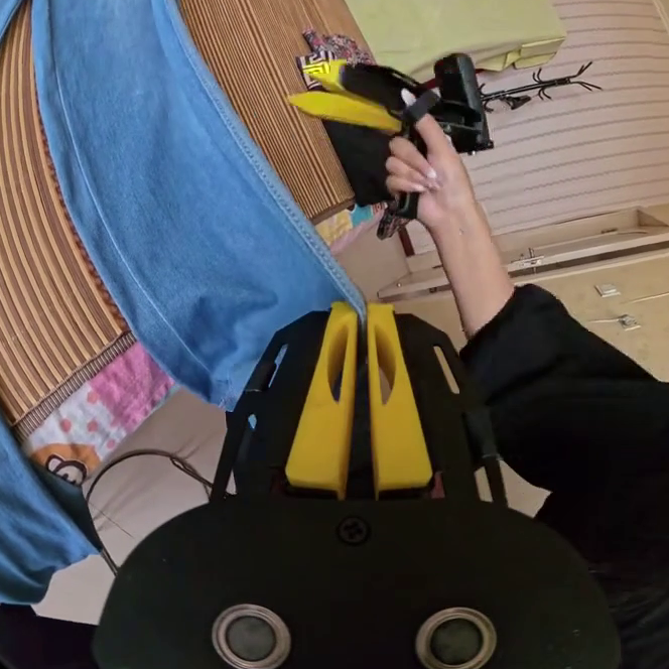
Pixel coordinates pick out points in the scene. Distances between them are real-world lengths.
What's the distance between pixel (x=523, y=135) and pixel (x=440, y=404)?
Looks like 220.1 centimetres.
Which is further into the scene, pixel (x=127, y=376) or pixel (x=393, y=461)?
Pixel (x=127, y=376) is further away.
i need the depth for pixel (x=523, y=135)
The depth is 132.3 centimetres.
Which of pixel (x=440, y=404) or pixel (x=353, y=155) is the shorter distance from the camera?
Pixel (x=440, y=404), by the look of it.
